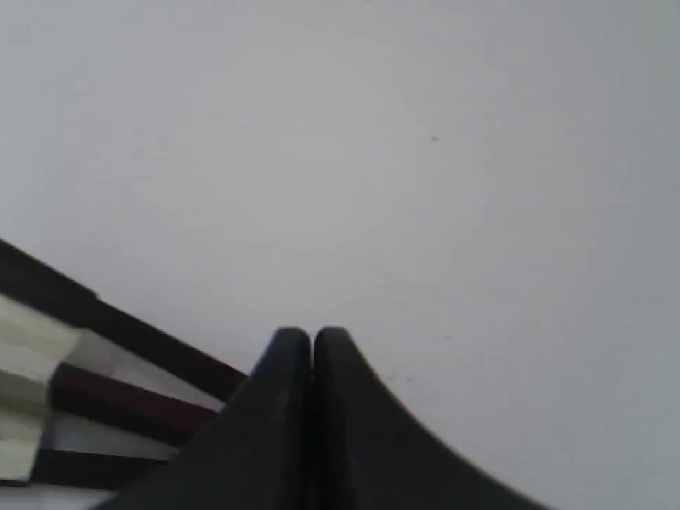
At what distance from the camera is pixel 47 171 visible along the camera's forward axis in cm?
23.7

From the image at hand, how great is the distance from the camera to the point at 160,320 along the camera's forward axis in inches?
8.93

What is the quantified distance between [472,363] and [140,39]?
19.0 centimetres

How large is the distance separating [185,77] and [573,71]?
7.35 inches

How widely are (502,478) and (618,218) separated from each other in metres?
0.126

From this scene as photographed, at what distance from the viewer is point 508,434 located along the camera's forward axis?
0.242m

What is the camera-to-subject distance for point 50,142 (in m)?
0.242

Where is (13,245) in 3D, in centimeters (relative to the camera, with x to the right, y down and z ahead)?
(-11.5, -0.3, 22.4)

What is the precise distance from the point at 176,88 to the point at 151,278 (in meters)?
0.085

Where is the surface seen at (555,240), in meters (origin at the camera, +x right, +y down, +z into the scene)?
(0.090, -0.006, 0.278)

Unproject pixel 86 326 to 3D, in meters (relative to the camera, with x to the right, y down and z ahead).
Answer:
(-0.079, 0.022, 0.200)

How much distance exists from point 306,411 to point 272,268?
15.0 centimetres

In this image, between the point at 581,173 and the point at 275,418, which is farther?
the point at 581,173

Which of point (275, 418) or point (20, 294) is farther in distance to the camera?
point (20, 294)

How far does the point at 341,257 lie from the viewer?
0.830ft

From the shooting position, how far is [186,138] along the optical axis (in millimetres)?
256

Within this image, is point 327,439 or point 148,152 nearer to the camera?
point 327,439

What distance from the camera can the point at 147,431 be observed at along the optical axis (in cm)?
20.3

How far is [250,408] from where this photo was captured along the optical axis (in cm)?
8.6

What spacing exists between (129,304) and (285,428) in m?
0.160

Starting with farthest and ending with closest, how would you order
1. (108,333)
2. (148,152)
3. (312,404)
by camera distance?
(148,152)
(108,333)
(312,404)

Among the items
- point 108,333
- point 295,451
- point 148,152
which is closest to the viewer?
point 295,451

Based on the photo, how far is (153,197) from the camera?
0.243m
